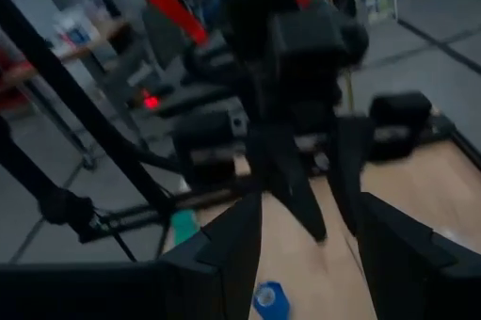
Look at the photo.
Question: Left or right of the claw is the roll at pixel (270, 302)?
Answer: Left

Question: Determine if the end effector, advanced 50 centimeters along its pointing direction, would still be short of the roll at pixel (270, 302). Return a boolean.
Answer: False

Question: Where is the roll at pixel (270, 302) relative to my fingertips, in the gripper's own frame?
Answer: Left: 1.7 centimeters / down: 34.5 centimeters / forward: 27.8 centimeters

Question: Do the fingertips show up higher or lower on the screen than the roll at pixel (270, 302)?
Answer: Higher

